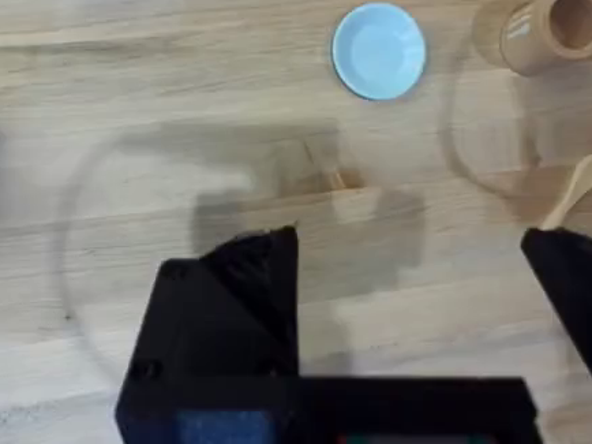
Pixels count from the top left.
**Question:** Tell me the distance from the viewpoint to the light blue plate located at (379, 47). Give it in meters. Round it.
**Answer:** approx. 0.42 meters

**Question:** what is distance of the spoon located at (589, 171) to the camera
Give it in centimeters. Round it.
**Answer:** approx. 45 centimeters

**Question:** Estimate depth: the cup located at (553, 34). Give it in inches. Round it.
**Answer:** approx. 17 inches

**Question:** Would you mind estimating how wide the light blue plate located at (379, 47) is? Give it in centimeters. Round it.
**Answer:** approx. 8 centimeters

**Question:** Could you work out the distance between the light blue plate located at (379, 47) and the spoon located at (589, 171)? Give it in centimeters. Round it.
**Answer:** approx. 22 centimeters

